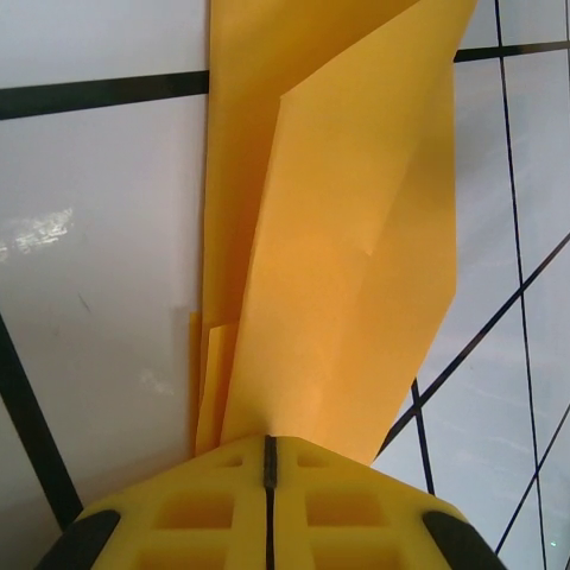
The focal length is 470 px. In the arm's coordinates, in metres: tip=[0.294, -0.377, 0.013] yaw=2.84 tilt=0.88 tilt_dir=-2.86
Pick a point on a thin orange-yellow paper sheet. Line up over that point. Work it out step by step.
Thin orange-yellow paper sheet: at (330, 220)
Spot straight below the gripper: (251, 451)
Error right in the picture ≈ 0.010 m
Error up in the picture ≈ 0.048 m
Picture right, in the arm's axes = (cos(yaw), sin(yaw)) = (cos(2.84), sin(2.84)) = (-0.955, 0.297)
Picture up, in the arm's axes = (-sin(yaw), cos(yaw)) = (-0.297, -0.955)
Move = error right × picture right + error up × picture up = 0.010 × (-0.955, 0.297) + 0.048 × (-0.297, -0.955) = (-0.024, -0.043) m
Target = tip + move = (0.294, -0.377) + (-0.024, -0.043) = (0.270, -0.420) m
Length of the move = √((-0.024)² + (-0.043)²) = 0.049 m
Lined up already (within 0.02 m)? 0.049 ≥ 0.02, so no
